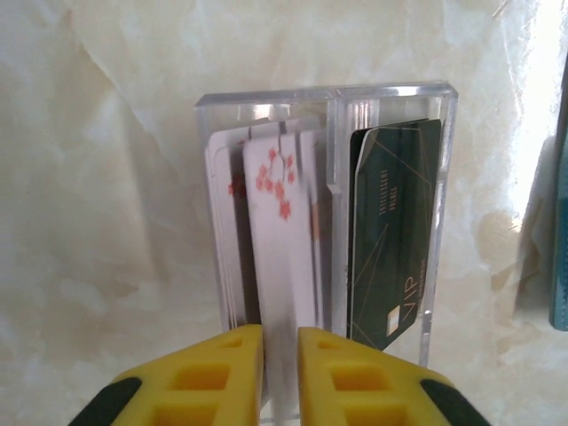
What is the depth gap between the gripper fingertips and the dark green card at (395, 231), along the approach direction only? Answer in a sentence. Only counting the approach direction, the dark green card at (395, 231) is forward of the fingertip plane by 3.5 cm.
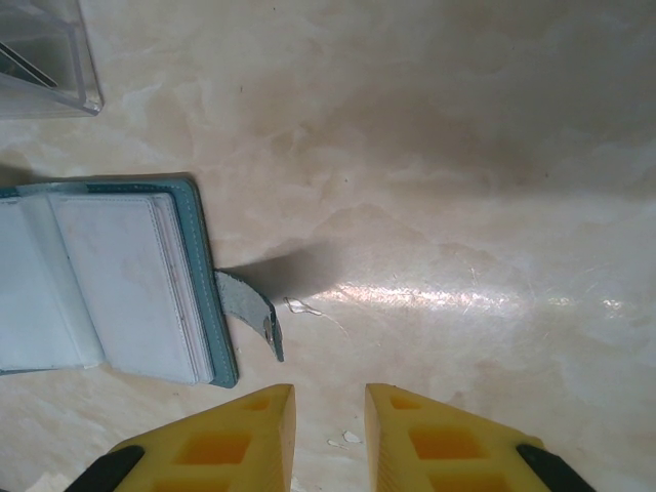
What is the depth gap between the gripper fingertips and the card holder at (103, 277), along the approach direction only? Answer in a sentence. Only counting the approach direction, the card holder at (103, 277) is forward of the fingertip plane by 9.8 cm.
